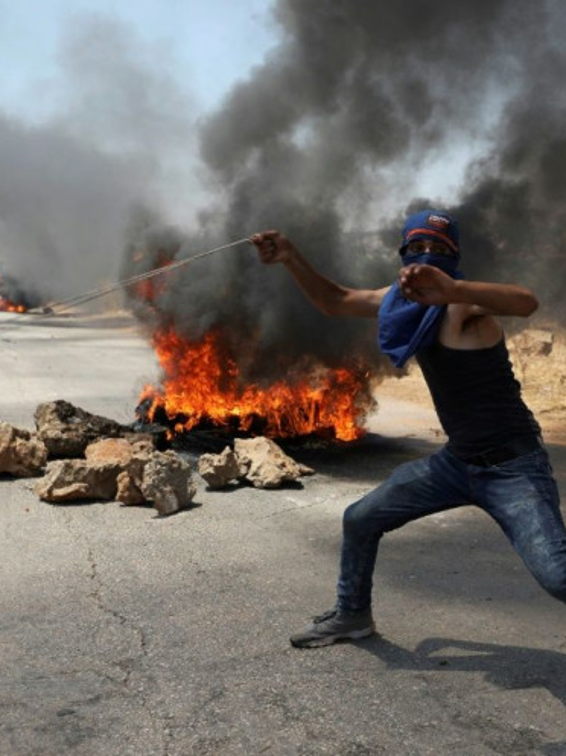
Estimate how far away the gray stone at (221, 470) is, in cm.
615.6
